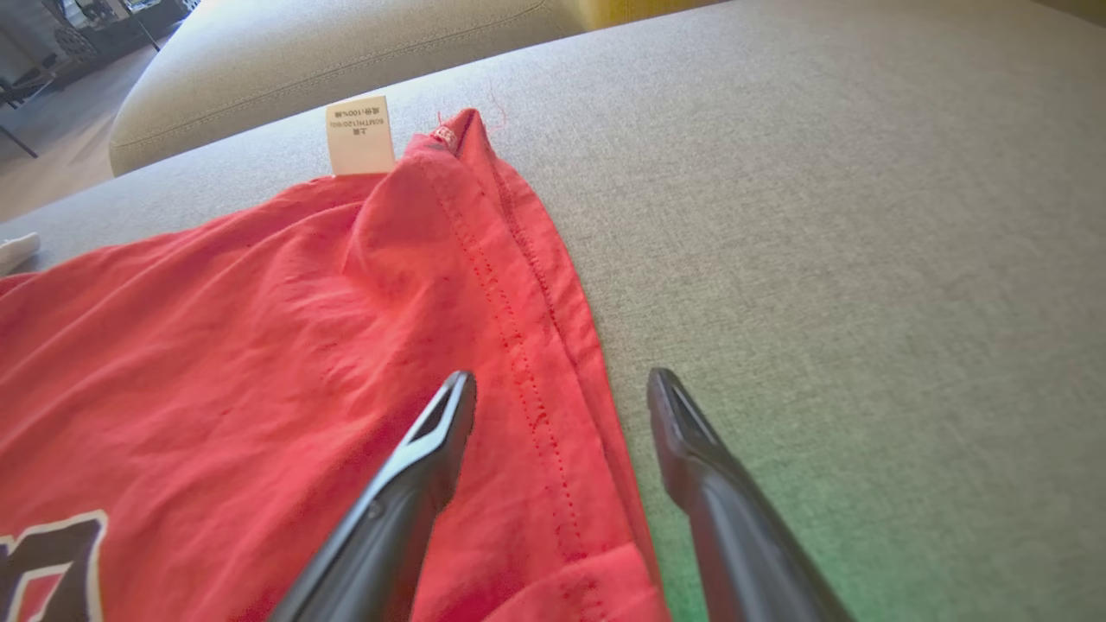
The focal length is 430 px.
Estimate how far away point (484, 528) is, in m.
0.105
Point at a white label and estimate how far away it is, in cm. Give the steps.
Location: (358, 138)
Endpoints: (327, 141), (391, 132)
Size in pixels = √((391 - 327)² + (141 - 132)²) = 65 px
True size ≈ 2.8 cm
Distance = focal length · true size / size in pixels = 430 · 2.8 / 65 = 18.5 cm
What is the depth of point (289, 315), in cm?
14.5
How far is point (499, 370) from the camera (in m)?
0.126
